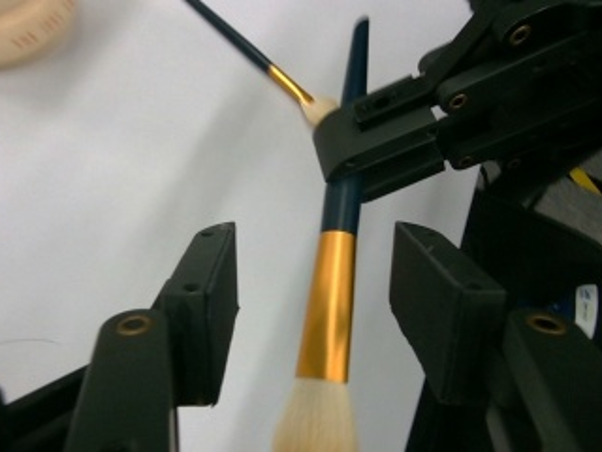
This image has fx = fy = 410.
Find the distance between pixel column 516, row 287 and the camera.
32.5 centimeters
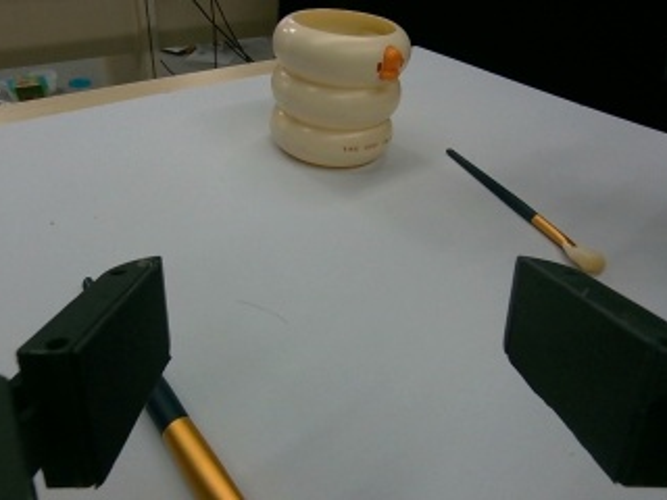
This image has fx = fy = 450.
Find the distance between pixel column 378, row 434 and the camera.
19.1 centimeters
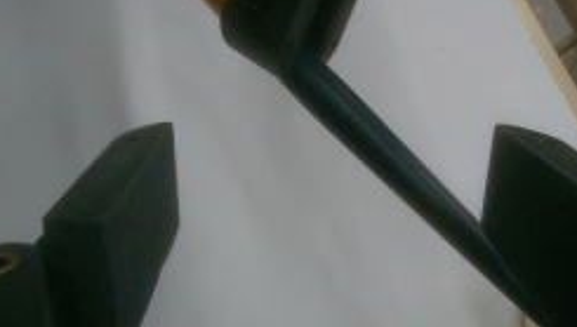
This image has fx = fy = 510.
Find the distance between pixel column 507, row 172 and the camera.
9.4 centimeters
